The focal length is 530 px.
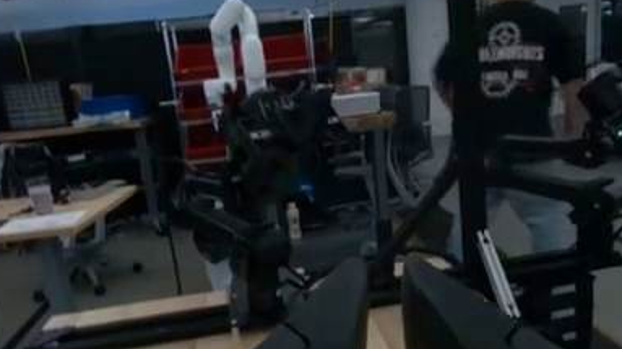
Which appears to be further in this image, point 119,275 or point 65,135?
point 65,135

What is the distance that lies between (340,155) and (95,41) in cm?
273.7

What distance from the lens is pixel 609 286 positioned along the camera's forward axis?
2.389m

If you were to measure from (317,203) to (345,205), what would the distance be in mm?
155

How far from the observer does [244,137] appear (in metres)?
0.766

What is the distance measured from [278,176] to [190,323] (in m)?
0.300

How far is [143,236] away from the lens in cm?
420.6

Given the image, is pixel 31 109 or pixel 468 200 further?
pixel 31 109

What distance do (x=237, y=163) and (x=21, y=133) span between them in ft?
13.455

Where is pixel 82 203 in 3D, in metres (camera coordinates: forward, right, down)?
(2.440, -1.033, 0.135)

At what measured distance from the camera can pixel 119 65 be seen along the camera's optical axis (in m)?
4.577

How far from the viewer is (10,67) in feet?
15.092

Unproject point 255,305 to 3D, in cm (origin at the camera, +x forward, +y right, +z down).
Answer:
(84.7, -8.8, 21.2)

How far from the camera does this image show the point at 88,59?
4.576 m

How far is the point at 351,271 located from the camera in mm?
96

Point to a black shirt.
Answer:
[512, 54]

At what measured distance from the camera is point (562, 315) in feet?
2.868

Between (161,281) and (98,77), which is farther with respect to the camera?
(98,77)
